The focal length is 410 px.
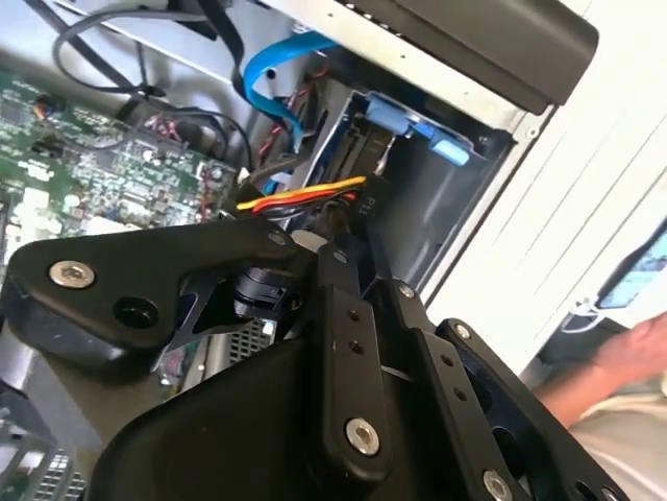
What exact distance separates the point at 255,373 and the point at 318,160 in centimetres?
12.0

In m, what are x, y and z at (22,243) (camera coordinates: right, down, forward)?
(-0.231, -0.005, 0.303)

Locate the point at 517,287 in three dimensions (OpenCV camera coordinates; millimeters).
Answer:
(193, 39, 428)

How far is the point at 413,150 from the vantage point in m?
0.254

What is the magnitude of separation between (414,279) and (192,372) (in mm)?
189

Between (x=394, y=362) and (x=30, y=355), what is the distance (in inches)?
2.86

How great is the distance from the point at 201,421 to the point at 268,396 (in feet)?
0.043

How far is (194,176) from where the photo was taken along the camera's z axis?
30.0 centimetres

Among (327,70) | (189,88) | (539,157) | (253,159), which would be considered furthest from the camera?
(539,157)

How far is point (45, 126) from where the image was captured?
10.68 inches

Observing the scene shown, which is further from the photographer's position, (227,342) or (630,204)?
(630,204)

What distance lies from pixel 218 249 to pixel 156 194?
236mm

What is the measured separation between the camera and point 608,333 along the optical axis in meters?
0.670

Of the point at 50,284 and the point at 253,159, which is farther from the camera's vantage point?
the point at 253,159

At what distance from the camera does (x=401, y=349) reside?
10.0 cm

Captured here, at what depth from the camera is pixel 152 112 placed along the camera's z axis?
0.900 feet

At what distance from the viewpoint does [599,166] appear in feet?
1.240

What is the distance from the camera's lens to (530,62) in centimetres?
15.0

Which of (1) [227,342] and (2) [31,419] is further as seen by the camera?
(1) [227,342]

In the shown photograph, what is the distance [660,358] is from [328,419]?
78.2 cm

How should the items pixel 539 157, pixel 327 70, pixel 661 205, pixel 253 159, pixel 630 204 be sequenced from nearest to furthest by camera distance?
pixel 327 70
pixel 253 159
pixel 539 157
pixel 630 204
pixel 661 205

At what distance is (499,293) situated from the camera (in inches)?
16.83

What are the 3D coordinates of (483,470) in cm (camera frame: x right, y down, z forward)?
(2.4, 3.5, 6.4)
